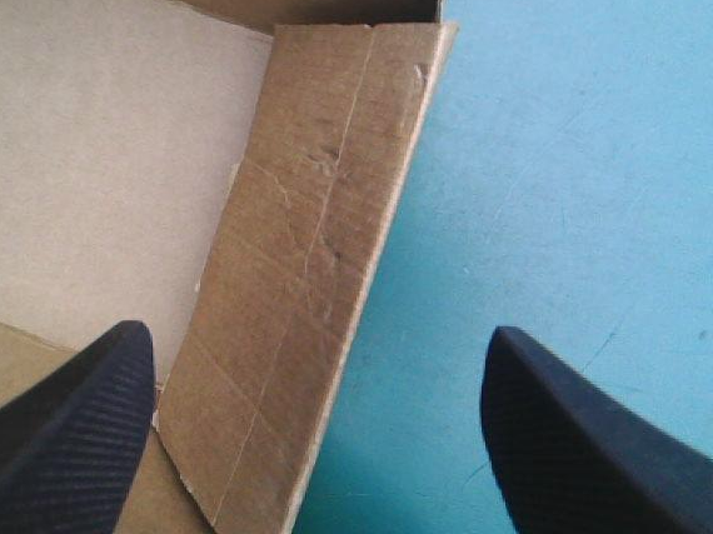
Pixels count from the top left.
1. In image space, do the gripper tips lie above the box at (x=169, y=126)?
no
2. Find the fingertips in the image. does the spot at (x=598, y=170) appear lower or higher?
higher
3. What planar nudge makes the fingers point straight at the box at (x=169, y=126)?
left: 67 mm, up: 7 mm
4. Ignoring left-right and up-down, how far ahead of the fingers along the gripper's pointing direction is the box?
173 mm
